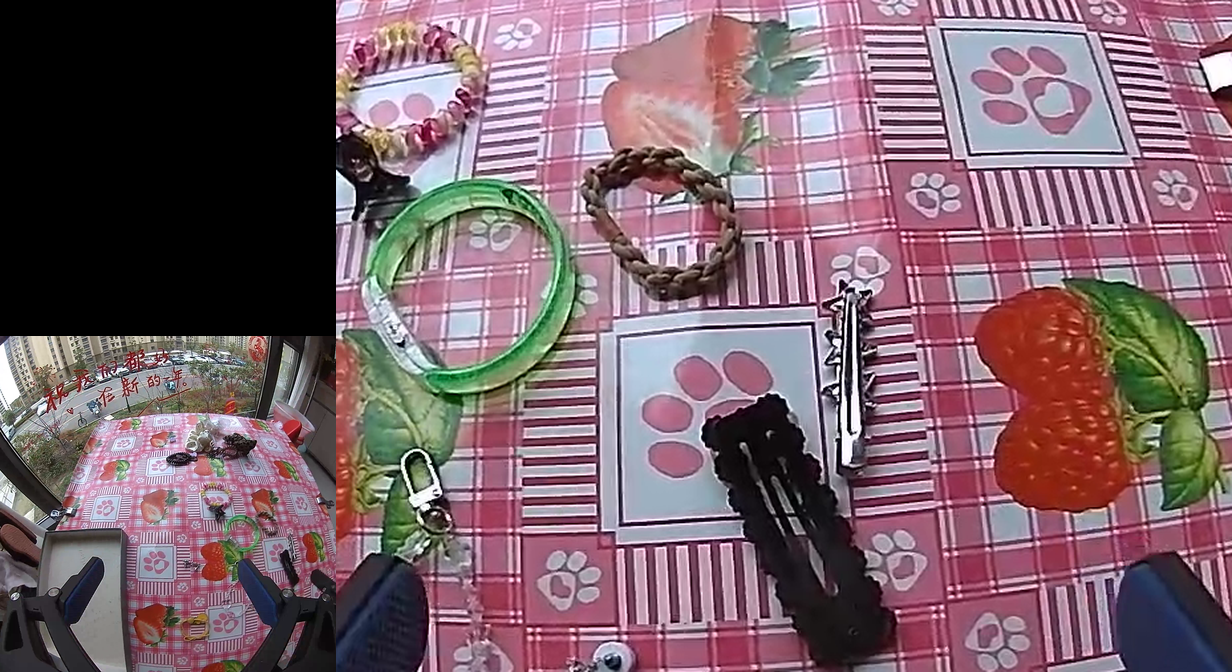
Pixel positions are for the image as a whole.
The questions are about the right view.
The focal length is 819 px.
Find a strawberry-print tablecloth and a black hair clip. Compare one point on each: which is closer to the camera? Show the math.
Strawberry-print tablecloth: at (1057, 222), depth ≈ 27.7 cm
Black hair clip: at (804, 534), depth ≈ 23.7 cm
Compare the depths: 23.7 < 27.7
Answer: black hair clip
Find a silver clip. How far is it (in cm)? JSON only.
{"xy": [851, 374], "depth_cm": 24.9}
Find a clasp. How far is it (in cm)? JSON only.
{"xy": [430, 506], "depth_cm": 23.9}
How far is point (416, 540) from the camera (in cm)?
23.5
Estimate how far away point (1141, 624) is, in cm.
9.8
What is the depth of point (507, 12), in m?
0.320
